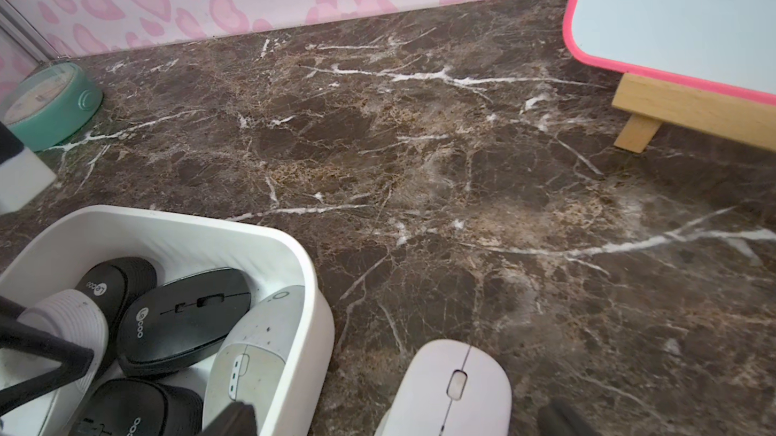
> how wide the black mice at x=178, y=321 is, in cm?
5.7
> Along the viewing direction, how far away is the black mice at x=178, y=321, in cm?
24.2
